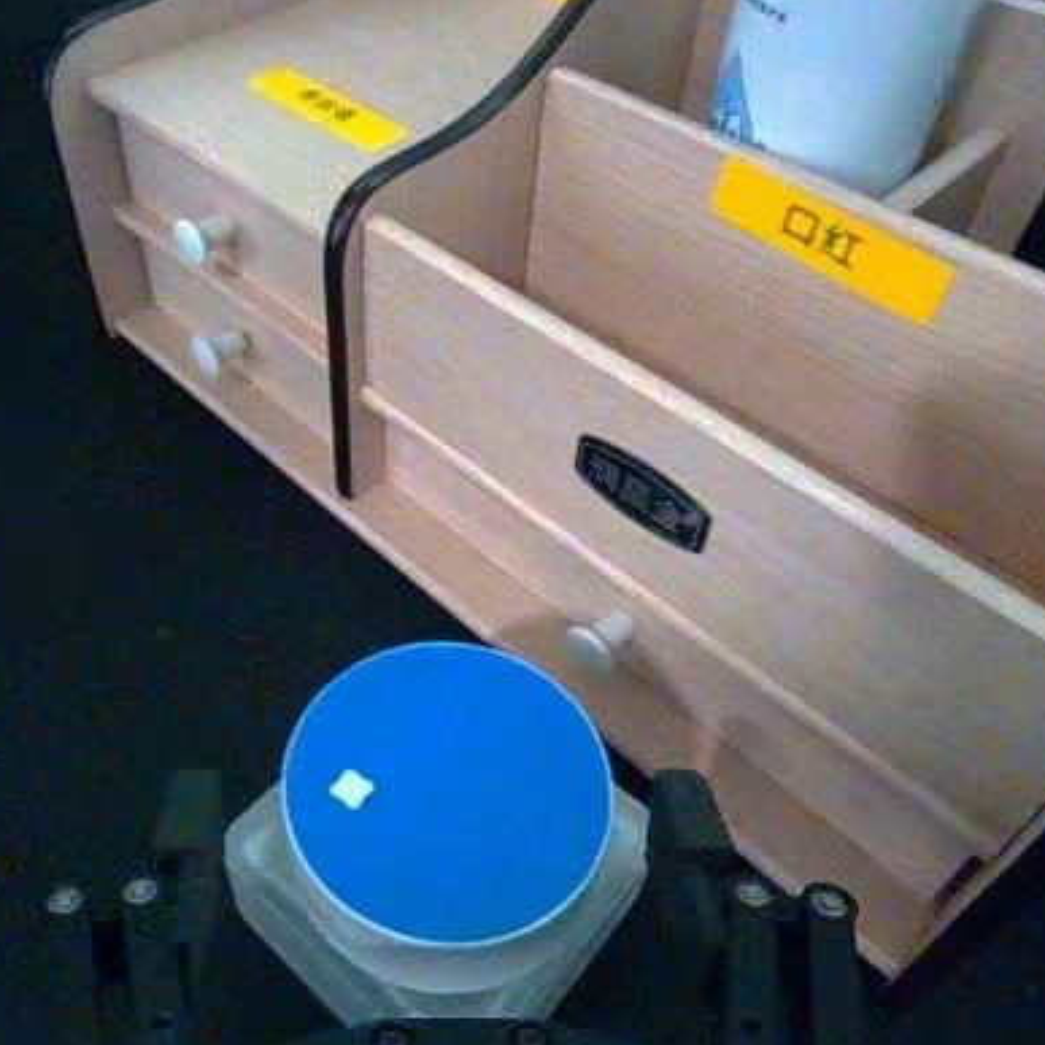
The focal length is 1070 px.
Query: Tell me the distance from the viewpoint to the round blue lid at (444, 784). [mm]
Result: 170
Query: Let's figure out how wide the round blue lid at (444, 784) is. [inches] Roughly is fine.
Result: 2
